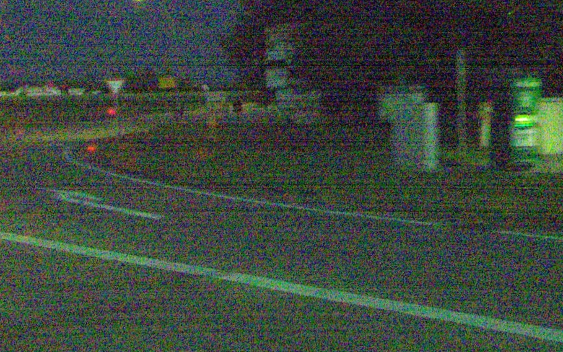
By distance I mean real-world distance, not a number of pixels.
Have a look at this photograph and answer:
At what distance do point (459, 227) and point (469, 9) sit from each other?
62.0 feet

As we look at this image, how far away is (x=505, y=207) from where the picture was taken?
9251mm

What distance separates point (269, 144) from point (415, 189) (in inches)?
499

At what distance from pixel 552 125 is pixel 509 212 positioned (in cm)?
1214

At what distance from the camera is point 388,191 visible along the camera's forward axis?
11.1 metres

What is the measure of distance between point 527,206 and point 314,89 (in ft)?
60.2

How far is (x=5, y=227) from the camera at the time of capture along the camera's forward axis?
8.40 m

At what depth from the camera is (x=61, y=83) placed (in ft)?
77.7

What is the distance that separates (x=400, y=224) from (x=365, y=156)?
998 centimetres

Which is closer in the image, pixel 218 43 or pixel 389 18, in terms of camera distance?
pixel 389 18

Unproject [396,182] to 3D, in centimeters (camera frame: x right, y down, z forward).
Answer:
(230, 12, 1210)

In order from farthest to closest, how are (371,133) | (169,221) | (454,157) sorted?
1. (371,133)
2. (454,157)
3. (169,221)

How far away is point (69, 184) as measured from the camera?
42.9 feet

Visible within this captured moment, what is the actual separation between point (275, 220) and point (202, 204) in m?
1.92

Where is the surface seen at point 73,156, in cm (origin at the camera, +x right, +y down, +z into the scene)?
(-703, -66, 2085)

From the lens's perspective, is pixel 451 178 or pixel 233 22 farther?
pixel 233 22

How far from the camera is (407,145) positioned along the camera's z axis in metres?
15.9

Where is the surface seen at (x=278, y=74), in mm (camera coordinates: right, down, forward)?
(-135, -4942, 30497)

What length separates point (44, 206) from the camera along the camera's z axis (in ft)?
34.2

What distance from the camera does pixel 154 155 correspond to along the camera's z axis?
746 inches

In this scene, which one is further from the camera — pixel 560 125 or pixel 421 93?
pixel 421 93

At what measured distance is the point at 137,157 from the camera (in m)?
18.4

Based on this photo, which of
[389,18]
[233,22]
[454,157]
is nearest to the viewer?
[454,157]
